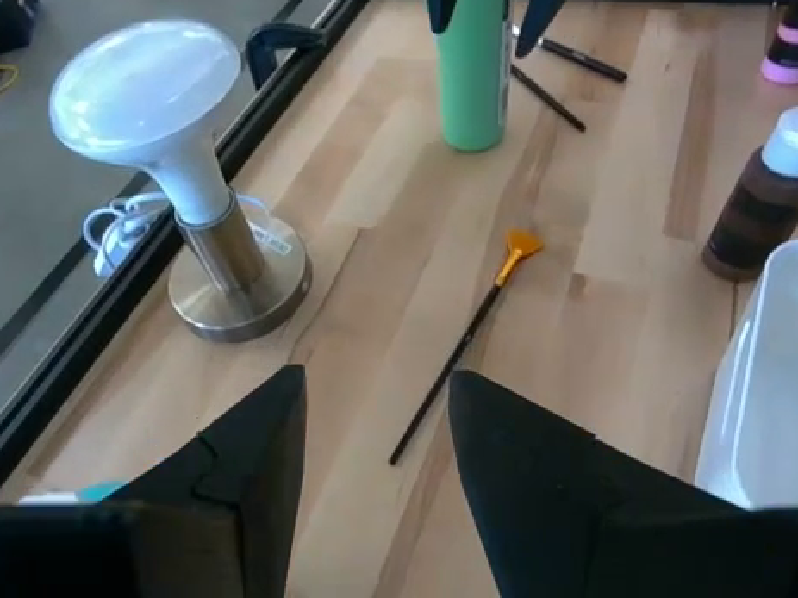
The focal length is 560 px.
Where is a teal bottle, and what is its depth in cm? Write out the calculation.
Position in the image: (462, 69)
Endpoints: (438, 64), (509, 64)
Apparent span = 509 − 438 = 71 px
Physical span ≈ 4.6 cm
Distance from the camera = focal length × physical span ÷ apparent span = 560 × 4.6 ÷ 71 = 36.3 cm
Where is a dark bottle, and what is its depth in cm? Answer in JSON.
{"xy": [788, 169], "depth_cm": 26.0}
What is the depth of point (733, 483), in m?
0.190
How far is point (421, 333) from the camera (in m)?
0.341
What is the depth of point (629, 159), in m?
0.391
